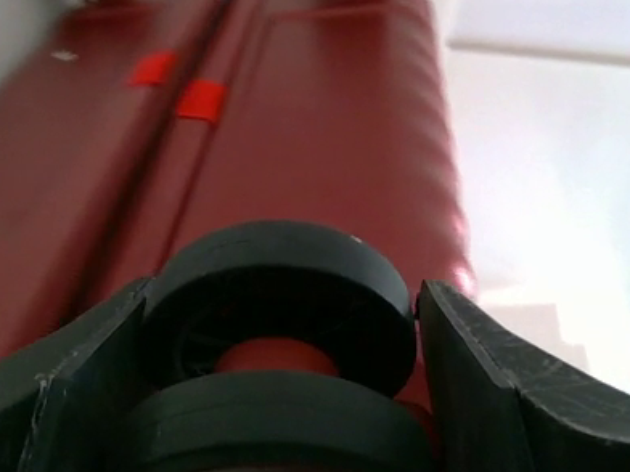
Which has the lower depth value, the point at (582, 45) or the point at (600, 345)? point at (582, 45)
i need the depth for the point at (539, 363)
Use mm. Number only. 93
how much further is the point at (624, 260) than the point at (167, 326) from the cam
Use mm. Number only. 927
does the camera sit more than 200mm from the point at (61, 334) no
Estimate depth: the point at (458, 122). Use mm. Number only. 808
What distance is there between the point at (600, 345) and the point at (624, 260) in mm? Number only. 330
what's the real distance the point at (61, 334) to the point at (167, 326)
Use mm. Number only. 22
